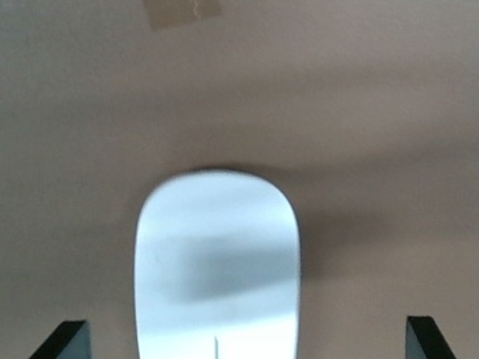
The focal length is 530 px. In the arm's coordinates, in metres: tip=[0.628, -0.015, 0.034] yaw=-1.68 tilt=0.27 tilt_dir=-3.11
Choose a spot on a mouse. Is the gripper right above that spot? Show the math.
Mouse: at (217, 245)
Spot straight below the gripper: (252, 275)
Offset right in the picture ≈ -0.012 m
Offset up in the picture ≈ 0.011 m
Picture right, in the arm's axes = (cos(yaw), sin(yaw)) = (cos(-1.68), sin(-1.68)) = (-0.109, -0.994)
Picture up, in the arm's axes = (-sin(yaw), cos(yaw)) = (0.994, -0.109)
Move = offset right × picture right + offset up × picture up = -0.012 × (-0.109, -0.994) + 0.011 × (0.994, -0.109) = (0.012, 0.011) m
Goal = tip + move = (0.628, -0.015) + (0.012, 0.011) = (0.640, -0.004) m
Length of the move = √(0.012² + 0.011²) = 0.016 m
Lined up (within 0.02 m)? 0.016 < 0.02, so yes
